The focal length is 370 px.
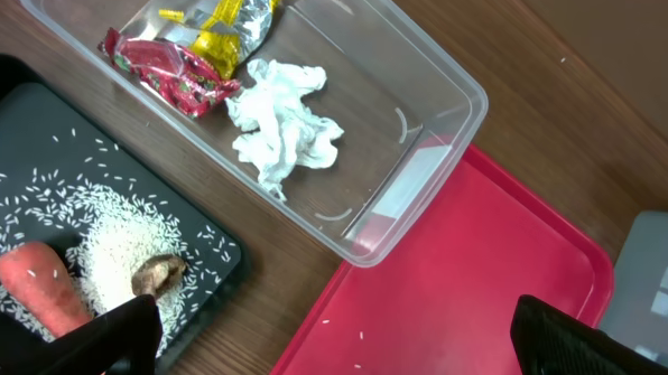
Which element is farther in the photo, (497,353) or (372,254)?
(497,353)

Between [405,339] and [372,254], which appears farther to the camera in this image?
[405,339]

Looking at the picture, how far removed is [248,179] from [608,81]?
1.555ft

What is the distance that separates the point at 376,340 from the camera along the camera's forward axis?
0.377m

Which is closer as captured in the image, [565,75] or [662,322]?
[662,322]

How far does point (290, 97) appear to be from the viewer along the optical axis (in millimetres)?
330

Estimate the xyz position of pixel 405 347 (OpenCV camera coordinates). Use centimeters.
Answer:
(7.5, 16.9, 38.3)

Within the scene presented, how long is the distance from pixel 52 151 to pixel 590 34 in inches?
23.86

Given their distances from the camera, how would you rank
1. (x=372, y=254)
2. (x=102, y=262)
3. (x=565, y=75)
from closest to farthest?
(x=372, y=254), (x=102, y=262), (x=565, y=75)

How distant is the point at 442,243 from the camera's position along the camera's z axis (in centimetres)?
39.5

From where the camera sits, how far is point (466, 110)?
31.7 centimetres

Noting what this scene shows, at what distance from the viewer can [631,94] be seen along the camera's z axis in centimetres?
46.2

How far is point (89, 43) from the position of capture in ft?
1.092

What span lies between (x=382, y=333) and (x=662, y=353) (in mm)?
284

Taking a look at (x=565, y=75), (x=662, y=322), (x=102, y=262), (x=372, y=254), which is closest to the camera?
(x=372, y=254)

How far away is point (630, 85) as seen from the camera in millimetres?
462

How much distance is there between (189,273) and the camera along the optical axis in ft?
1.115

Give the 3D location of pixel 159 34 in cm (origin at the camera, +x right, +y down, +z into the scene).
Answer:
(-16.5, -14.6, 34.5)

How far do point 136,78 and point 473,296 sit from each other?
1.335ft

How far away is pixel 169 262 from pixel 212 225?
0.162ft

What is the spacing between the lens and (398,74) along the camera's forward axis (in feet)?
1.175

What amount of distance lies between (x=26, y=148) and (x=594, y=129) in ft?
2.009

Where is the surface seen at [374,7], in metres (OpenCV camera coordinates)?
(0.034, -0.151, 0.302)
